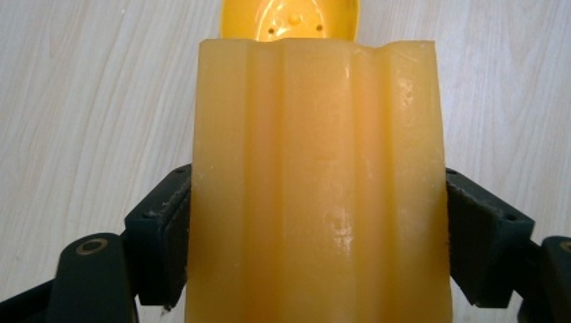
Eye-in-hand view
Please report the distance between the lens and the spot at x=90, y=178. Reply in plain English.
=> Relative to the camera, the spot at x=90, y=178 sits at a depth of 22.3 cm.
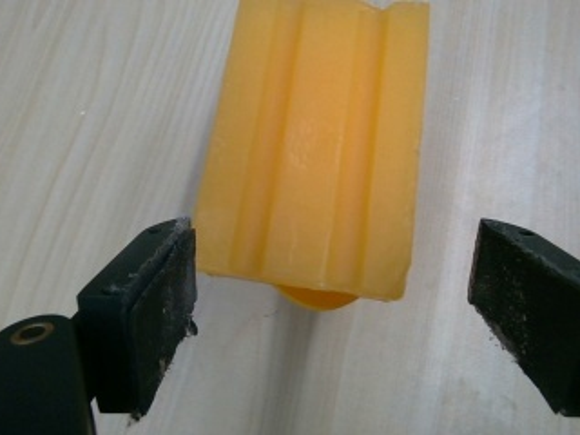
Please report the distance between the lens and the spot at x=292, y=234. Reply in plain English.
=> Relative to the camera, the spot at x=292, y=234 sits at a depth of 12.2 cm.
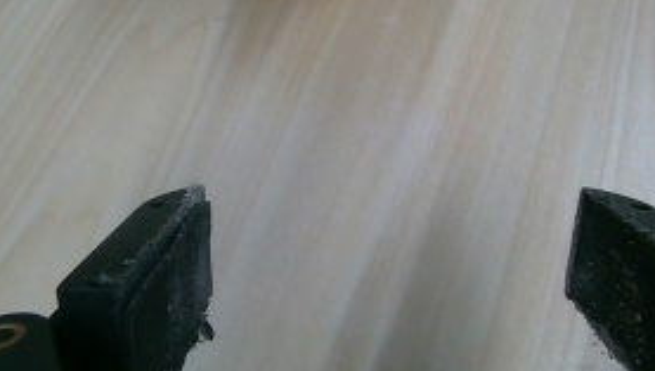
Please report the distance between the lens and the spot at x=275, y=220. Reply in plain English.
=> Relative to the camera, the spot at x=275, y=220 sits at a depth of 16.8 cm.
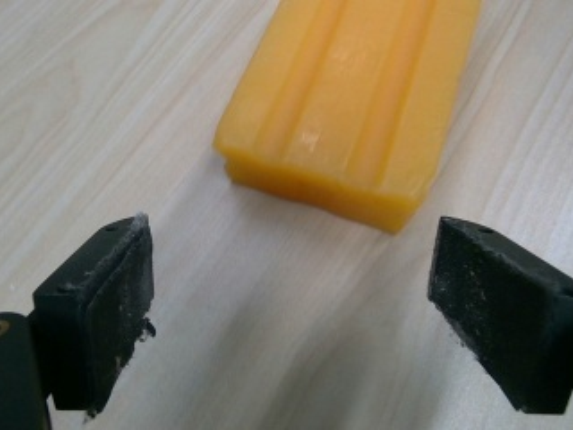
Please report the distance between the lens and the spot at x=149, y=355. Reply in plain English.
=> Relative to the camera, the spot at x=149, y=355 sits at a depth of 13.2 cm.
